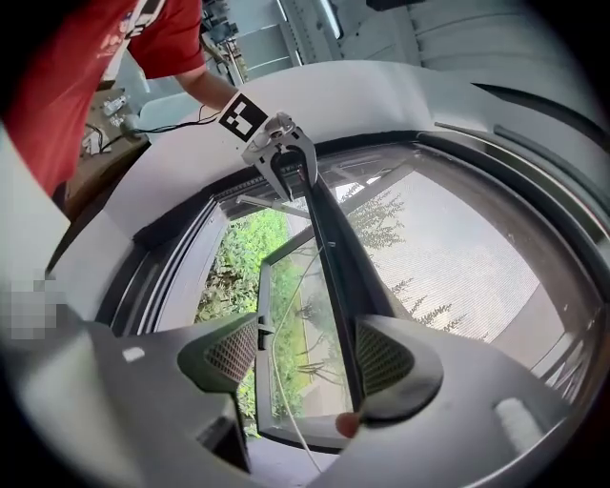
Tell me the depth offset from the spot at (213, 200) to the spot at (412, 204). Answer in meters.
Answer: -0.059 m
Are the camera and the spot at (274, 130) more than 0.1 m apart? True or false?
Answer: true
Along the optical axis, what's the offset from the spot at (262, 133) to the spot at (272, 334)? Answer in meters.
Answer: 0.264 m
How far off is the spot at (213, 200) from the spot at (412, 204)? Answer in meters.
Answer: 0.643 m
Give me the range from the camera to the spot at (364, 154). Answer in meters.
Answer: 0.389 m
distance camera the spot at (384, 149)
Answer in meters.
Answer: 0.376 m
